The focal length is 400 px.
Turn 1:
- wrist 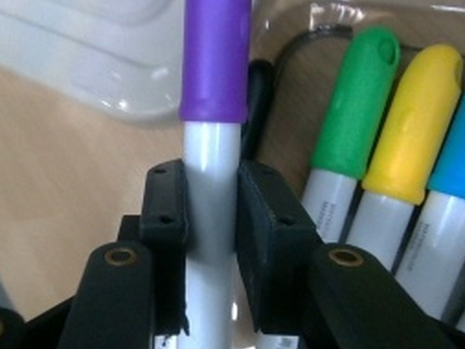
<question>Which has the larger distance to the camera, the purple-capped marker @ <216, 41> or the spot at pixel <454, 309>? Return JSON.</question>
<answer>{"estimate": "spot at pixel <454, 309>"}</answer>
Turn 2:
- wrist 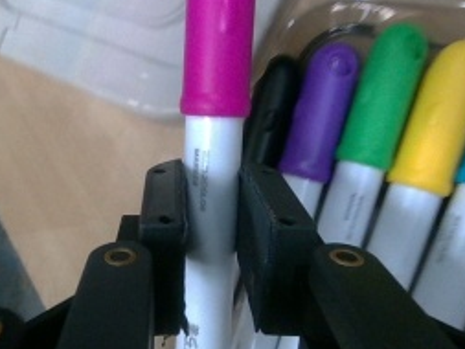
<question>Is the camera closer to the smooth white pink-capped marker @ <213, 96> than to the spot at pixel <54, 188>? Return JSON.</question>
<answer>{"estimate": true}</answer>
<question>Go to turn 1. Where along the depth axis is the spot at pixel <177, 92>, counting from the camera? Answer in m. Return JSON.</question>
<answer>{"estimate_m": 0.159}</answer>
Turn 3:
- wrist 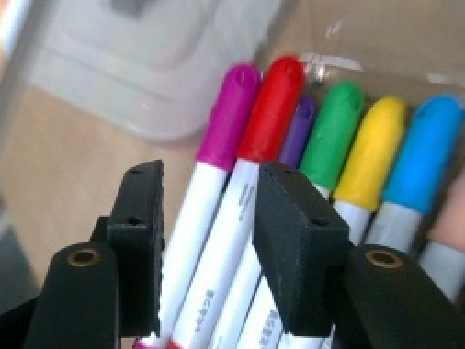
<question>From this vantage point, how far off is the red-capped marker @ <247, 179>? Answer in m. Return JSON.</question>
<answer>{"estimate_m": 0.173}</answer>
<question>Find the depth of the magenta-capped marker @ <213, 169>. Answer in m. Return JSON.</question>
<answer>{"estimate_m": 0.177}</answer>
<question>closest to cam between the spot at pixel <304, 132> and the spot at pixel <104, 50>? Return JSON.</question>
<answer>{"estimate": "spot at pixel <304, 132>"}</answer>
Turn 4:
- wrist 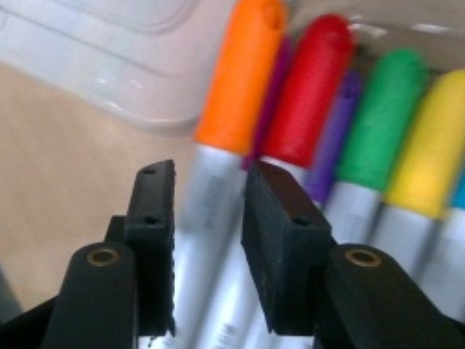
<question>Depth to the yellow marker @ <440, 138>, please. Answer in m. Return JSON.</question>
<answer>{"estimate_m": 0.135}</answer>
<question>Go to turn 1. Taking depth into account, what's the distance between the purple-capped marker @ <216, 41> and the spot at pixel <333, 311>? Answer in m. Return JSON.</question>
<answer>{"estimate_m": 0.064}</answer>
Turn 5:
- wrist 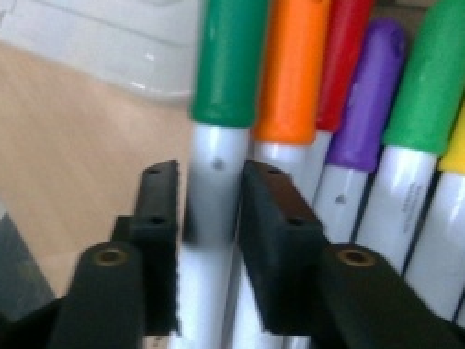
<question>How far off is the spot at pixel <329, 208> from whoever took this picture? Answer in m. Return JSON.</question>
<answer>{"estimate_m": 0.118}</answer>
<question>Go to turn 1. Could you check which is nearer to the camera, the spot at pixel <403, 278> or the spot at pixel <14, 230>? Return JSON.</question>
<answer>{"estimate": "spot at pixel <403, 278>"}</answer>
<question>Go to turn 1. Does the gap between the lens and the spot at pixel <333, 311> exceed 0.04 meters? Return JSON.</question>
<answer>{"estimate": true}</answer>
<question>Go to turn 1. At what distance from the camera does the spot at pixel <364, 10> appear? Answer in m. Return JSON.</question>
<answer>{"estimate_m": 0.150}</answer>
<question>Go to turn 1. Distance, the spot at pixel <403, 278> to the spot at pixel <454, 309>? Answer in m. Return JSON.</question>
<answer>{"estimate_m": 0.023}</answer>
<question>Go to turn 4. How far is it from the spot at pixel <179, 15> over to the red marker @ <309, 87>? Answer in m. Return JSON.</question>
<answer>{"estimate_m": 0.073}</answer>
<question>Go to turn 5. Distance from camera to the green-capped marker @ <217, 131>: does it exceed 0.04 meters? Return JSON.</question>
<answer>{"estimate": true}</answer>
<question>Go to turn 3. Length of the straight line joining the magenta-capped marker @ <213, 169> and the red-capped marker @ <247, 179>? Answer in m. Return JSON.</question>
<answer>{"estimate_m": 0.015}</answer>
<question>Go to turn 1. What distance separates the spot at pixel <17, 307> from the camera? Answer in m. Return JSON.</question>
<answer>{"estimate_m": 0.181}</answer>
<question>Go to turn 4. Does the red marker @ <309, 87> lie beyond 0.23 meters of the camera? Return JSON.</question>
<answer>{"estimate": false}</answer>
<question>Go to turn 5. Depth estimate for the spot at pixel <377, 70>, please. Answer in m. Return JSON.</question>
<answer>{"estimate_m": 0.127}</answer>
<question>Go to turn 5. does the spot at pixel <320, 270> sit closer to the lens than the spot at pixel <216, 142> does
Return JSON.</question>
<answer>{"estimate": true}</answer>
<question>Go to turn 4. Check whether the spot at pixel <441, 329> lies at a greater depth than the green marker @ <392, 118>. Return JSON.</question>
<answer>{"estimate": false}</answer>
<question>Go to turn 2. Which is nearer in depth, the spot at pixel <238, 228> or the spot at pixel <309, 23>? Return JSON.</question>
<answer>{"estimate": "spot at pixel <238, 228>"}</answer>
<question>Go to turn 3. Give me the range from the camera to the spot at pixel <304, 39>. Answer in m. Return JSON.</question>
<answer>{"estimate_m": 0.206}</answer>
